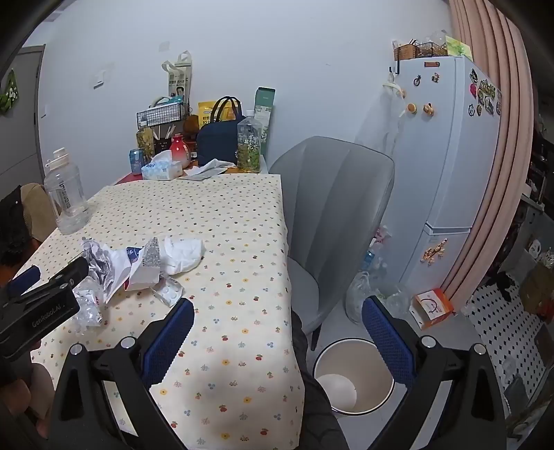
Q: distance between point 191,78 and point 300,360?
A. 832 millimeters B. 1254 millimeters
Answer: B
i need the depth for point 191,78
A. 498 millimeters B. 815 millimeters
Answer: B
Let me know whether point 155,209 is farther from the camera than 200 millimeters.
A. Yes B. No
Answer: A
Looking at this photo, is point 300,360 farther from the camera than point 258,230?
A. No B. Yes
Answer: A
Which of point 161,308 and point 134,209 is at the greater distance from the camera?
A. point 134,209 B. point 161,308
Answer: A
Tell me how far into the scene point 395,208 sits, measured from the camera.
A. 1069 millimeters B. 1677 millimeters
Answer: A
